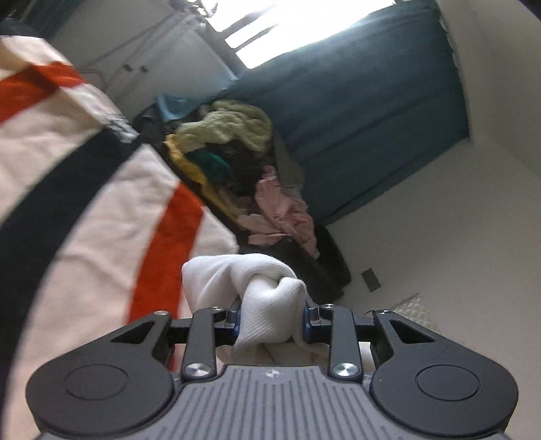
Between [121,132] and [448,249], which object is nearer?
[121,132]

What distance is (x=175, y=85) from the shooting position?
1252 millimetres

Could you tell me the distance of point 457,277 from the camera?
128.5 centimetres

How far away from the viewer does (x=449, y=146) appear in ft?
6.199

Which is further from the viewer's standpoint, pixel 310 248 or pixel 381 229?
pixel 381 229

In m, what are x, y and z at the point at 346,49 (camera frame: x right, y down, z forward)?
(0.479, -1.200, 1.263)

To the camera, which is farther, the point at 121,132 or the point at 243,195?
the point at 243,195

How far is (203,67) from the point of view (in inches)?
49.02

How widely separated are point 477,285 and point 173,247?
1652mm

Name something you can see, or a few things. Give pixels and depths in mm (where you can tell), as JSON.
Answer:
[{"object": "white ribbed knit garment", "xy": [237, 278]}, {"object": "striped bed cover", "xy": [101, 217], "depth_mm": 332}]

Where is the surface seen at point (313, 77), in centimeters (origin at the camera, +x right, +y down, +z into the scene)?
(25.9, -100.6, 136.7)

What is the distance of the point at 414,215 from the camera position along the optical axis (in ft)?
5.807

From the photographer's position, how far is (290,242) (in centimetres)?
131.2

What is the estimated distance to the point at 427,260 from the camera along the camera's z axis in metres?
1.495

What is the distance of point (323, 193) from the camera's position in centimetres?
201.8

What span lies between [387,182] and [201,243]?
77.36 inches

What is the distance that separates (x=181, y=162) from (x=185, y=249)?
2.401 feet

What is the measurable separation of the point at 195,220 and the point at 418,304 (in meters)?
1.371
